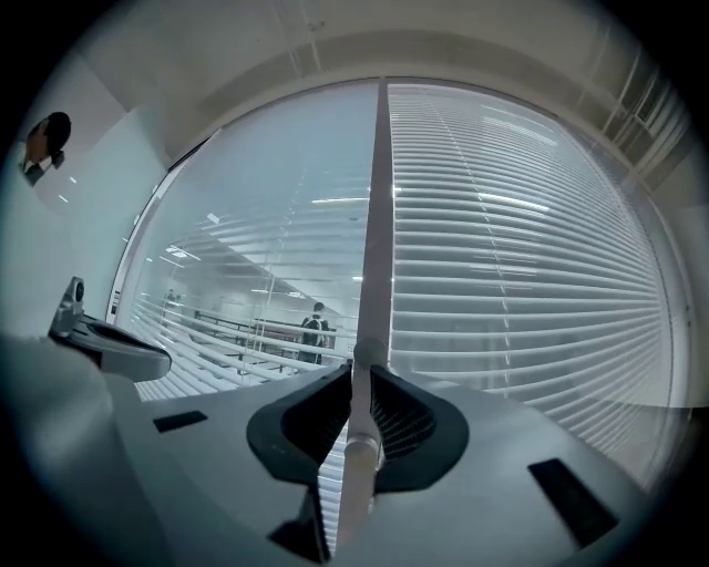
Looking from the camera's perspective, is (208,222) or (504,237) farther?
(208,222)

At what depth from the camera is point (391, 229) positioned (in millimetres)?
199

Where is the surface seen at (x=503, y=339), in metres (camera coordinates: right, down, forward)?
(0.167, 0.066, 0.148)

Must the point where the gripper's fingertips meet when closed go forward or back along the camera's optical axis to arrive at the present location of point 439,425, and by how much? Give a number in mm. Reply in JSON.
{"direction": "back", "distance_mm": 60}

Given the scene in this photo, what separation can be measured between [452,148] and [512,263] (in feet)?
0.815

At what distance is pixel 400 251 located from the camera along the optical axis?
197 millimetres

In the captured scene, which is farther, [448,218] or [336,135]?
[336,135]

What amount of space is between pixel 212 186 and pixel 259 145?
0.194m

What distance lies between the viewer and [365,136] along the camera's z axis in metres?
0.302

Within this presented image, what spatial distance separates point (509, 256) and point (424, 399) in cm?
22.1

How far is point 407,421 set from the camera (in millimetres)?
70

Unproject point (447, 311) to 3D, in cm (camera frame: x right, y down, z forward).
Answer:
(9.9, 3.3, 16.9)

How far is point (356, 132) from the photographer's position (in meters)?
0.315

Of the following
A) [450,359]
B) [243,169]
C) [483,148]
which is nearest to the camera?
[450,359]

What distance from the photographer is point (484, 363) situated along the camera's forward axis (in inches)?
5.72

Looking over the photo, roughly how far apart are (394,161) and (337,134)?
0.650 feet

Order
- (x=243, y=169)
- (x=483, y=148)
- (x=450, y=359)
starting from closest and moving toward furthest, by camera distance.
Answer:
(x=450, y=359), (x=483, y=148), (x=243, y=169)

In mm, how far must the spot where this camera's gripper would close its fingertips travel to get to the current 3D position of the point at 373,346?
60

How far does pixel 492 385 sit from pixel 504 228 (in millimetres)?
207

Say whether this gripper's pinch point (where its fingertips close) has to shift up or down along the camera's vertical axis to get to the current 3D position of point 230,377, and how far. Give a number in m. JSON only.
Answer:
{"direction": "down", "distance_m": 0.090}

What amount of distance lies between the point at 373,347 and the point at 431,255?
126 mm

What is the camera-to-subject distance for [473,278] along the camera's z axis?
17.5cm

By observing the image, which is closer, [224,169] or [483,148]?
[483,148]

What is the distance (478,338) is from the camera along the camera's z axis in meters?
0.155

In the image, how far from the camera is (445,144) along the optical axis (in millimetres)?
256

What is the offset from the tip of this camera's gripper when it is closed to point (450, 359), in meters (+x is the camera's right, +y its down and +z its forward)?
(0.107, 0.030, 0.048)

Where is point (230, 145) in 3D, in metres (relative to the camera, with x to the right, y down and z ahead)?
(-0.510, -0.553, 0.472)
